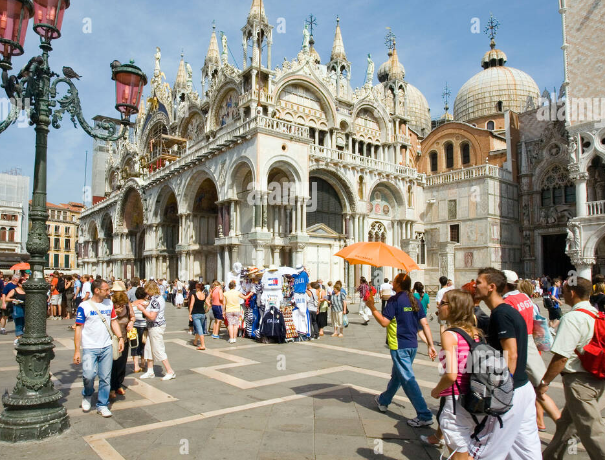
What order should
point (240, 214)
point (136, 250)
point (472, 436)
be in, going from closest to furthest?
1. point (472, 436)
2. point (240, 214)
3. point (136, 250)

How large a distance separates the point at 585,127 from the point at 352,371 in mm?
25201

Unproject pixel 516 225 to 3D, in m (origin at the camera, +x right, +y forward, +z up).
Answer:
(15.46, 32.89, 0.33)

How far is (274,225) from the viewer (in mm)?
24811

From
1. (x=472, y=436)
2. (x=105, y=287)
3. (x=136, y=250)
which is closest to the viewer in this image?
(x=472, y=436)

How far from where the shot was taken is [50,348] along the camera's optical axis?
534 centimetres

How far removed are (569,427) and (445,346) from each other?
1931 millimetres

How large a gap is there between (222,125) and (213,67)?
662 cm

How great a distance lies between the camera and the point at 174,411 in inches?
243

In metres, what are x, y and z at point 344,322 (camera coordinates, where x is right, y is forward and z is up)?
(1.42, 15.26, -3.14)

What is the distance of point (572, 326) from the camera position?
4.19 metres

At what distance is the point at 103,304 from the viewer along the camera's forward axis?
6317 mm

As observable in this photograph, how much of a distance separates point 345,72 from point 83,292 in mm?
24152

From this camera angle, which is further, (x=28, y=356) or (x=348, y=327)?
(x=348, y=327)

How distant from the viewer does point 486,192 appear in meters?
30.8

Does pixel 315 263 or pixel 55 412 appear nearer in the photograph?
pixel 55 412

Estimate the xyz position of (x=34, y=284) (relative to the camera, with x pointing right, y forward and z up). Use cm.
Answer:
(-329, 531, -67)

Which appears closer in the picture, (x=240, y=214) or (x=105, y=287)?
(x=105, y=287)

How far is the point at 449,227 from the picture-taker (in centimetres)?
3240

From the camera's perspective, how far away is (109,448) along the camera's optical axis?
4808 millimetres

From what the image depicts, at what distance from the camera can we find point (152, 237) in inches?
1313

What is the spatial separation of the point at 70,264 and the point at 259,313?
7056cm

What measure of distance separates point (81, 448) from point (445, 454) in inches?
149
